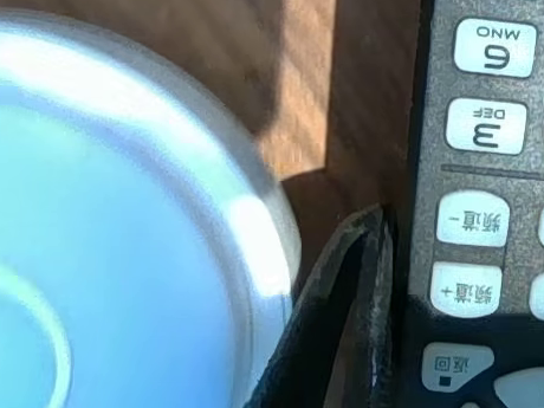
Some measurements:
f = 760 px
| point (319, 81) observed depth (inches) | 6.2 |
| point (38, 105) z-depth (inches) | 4.5 |
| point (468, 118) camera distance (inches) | 3.7 |
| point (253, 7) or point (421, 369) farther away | point (253, 7) |
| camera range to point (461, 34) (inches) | 3.7 |
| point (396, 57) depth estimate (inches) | 6.1 |
